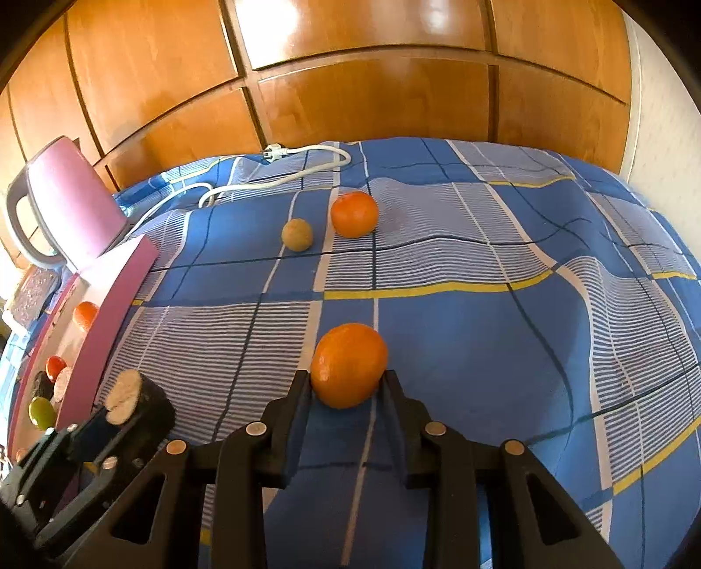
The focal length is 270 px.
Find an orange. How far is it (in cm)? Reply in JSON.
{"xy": [349, 362], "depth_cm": 10.8}
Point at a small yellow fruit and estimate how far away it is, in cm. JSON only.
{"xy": [298, 236], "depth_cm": 20.6}
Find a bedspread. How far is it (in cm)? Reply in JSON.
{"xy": [531, 303], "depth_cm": 14.5}
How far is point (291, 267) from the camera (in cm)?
20.4
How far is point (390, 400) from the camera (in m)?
0.099
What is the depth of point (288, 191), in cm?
27.5
